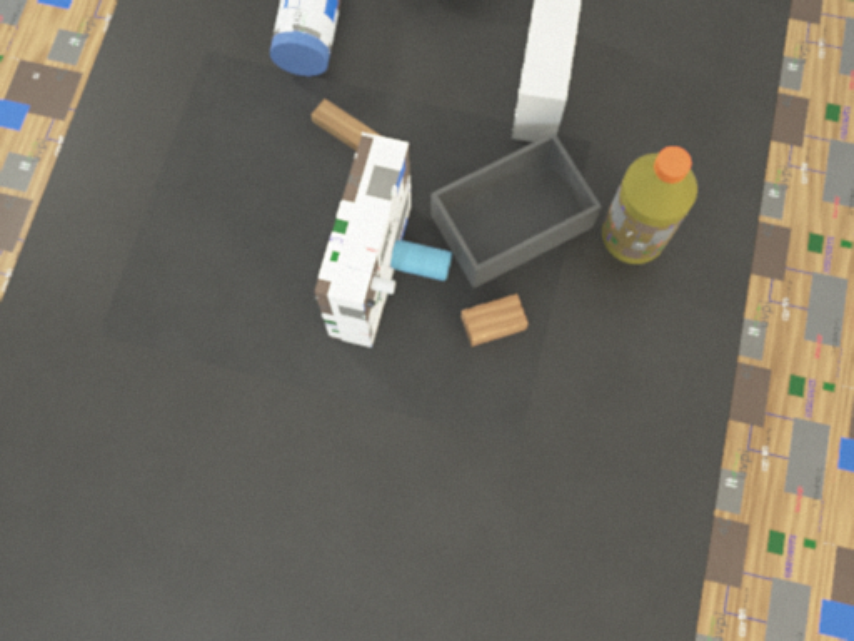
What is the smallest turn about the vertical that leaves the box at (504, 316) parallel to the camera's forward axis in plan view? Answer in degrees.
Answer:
72
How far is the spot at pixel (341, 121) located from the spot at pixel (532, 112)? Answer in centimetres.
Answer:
20.9
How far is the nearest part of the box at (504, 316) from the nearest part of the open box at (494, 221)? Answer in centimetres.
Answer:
2.6
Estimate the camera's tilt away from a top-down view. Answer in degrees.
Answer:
17
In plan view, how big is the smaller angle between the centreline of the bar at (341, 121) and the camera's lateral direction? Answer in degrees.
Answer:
36
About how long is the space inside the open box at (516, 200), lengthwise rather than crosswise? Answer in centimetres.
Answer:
13.6
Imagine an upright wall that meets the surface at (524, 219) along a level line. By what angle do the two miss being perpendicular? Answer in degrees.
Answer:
0
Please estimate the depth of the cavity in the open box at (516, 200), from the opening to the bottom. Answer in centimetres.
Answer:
5.0
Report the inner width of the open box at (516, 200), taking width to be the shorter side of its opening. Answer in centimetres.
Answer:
8.6
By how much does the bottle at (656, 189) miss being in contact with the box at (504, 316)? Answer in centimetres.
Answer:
11.5
